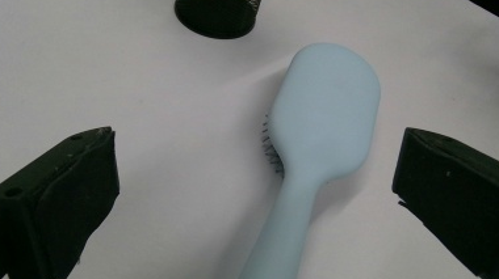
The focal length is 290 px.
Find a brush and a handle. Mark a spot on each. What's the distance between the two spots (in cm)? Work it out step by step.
Brush: at (322, 117), depth ~ 18.8 cm
Handle: at (269, 273), depth ~ 13.6 cm
Difference across the image ~ 8.8 cm
Depth difference = 18.8 - 13.6 = 5.2 cm
Straight-line distance = sqrt(difference across the image**2 + depth difference**2) = sqrt(8.8**2 + 5.2**2) = 10.2 cm
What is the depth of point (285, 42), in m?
0.29
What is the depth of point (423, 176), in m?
0.07
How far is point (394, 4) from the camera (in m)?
0.40
